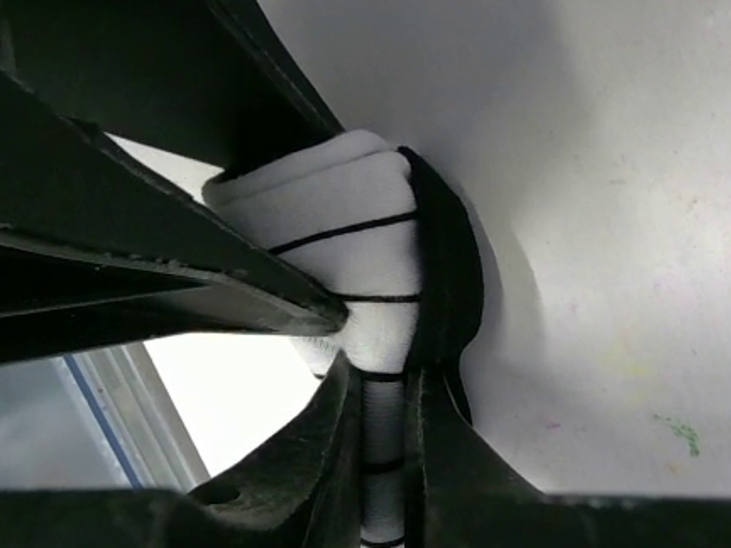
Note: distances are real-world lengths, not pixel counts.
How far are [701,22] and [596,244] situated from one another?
0.041m

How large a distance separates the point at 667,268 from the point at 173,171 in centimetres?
14.1

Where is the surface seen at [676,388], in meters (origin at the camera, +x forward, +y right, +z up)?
(0.119, 0.058, -0.021)

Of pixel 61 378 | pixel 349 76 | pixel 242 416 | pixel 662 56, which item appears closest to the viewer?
pixel 662 56

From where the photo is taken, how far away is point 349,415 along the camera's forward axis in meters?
0.109

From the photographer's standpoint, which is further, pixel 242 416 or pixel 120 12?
pixel 242 416

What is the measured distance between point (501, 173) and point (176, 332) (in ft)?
0.226

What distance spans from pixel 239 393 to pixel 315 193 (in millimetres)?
132

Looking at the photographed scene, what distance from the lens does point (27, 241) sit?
0.072m

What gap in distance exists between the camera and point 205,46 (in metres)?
0.110

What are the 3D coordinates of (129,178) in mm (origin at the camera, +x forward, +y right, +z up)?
(84, -29, 12)

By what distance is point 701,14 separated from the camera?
0.094 m

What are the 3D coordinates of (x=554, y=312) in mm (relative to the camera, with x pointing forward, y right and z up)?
(132, 38, -8)

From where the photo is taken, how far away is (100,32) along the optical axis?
0.361 feet

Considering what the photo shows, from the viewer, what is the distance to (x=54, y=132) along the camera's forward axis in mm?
74

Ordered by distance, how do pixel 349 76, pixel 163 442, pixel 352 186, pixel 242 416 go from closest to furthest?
pixel 352 186
pixel 349 76
pixel 242 416
pixel 163 442

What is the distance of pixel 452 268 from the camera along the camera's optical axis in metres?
0.132

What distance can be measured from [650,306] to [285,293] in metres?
0.065

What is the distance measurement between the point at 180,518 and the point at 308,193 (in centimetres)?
9.3

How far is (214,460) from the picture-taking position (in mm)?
277

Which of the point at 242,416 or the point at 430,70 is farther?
the point at 242,416

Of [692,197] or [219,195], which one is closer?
[692,197]

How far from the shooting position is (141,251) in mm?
86
